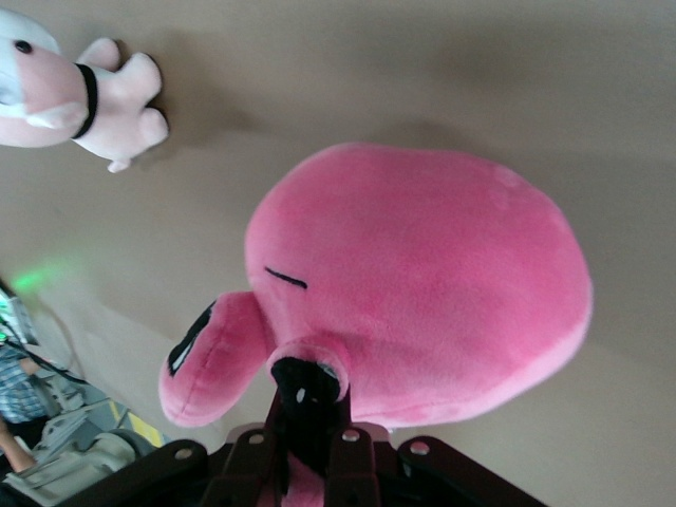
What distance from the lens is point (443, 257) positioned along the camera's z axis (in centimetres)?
16.2

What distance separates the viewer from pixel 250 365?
0.513 ft

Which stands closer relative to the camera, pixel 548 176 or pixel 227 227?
pixel 548 176

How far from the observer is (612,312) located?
0.334m

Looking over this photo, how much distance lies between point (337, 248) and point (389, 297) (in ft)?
0.090

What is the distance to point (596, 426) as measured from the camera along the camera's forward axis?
39.2 cm

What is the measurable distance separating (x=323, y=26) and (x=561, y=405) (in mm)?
413

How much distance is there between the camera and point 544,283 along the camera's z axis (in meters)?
0.159

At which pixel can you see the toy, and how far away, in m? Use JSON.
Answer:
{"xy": [423, 286], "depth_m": 0.159}

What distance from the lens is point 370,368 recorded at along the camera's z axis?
0.153m

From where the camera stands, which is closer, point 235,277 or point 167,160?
point 167,160

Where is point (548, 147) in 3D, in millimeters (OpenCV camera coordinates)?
(154, -80, 300)

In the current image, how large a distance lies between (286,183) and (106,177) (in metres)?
0.490

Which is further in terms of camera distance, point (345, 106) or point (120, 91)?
point (120, 91)

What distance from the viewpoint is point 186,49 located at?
0.405 meters

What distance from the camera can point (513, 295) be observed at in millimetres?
157

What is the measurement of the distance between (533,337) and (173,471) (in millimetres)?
133

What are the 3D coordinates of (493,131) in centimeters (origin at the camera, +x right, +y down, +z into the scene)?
(11.7, -9.5, 31.2)
